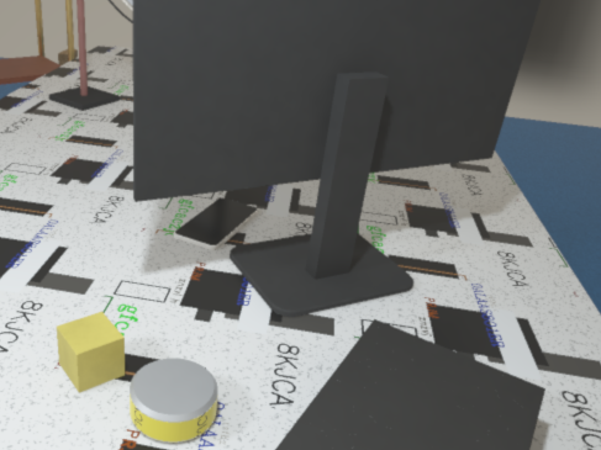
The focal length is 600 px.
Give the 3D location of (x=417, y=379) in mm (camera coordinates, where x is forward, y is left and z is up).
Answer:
(584, -109, -146)

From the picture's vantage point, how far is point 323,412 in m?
0.53

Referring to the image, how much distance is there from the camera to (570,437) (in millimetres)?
636

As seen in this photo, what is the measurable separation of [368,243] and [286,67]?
0.34 metres

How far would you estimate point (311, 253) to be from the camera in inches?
31.78

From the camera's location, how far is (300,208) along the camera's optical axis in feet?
3.34

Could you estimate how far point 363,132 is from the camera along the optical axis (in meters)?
0.73

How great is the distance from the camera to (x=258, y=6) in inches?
24.27

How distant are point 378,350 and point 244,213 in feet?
1.34

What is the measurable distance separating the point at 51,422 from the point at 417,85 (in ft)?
1.89

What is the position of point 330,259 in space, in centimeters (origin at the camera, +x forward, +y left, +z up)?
(80.6, -3.7, -4.6)

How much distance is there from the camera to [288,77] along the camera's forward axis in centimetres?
67.3

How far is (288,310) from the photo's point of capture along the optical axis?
2.423 feet

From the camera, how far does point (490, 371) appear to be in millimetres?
611

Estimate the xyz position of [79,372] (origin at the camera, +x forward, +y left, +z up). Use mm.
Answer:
(564, 218, -146)
